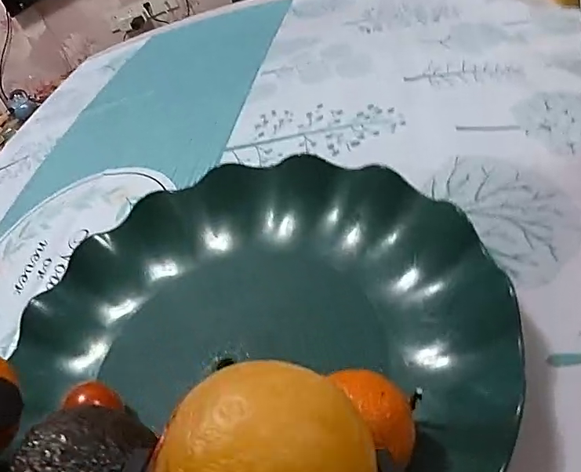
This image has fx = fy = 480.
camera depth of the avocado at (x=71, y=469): 120 millimetres.
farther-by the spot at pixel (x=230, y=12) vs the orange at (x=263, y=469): 566 millimetres.
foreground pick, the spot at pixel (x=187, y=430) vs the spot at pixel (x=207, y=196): The spot at pixel (x=187, y=430).
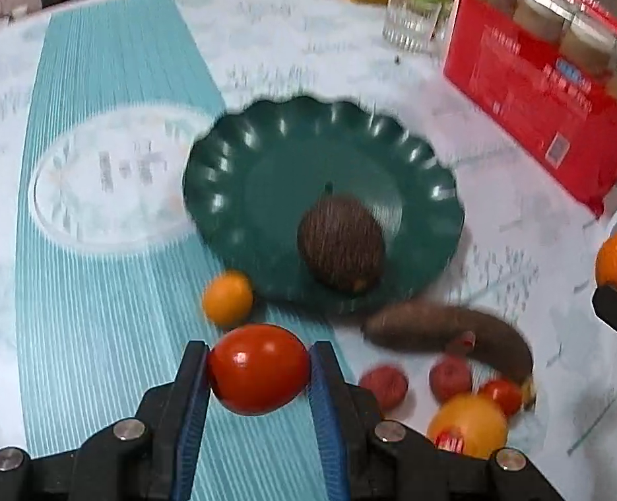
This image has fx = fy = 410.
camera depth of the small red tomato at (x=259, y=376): 106 millimetres.
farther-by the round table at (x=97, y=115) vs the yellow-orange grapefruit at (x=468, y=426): 175 millimetres.
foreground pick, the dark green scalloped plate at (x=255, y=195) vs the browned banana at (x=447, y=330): The browned banana.
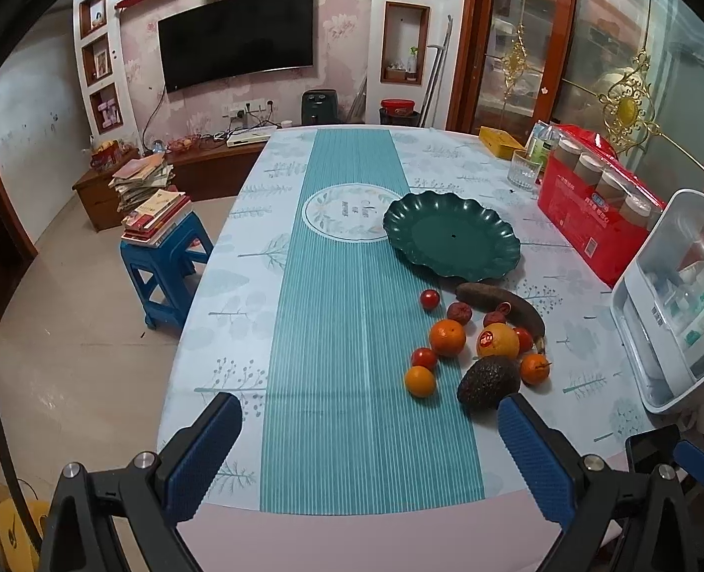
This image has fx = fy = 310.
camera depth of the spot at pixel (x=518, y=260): 445 millimetres.
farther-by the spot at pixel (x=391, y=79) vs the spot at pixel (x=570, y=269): 1258 millimetres.
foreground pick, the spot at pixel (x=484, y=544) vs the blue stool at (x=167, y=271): The spot at pixel (x=484, y=544).
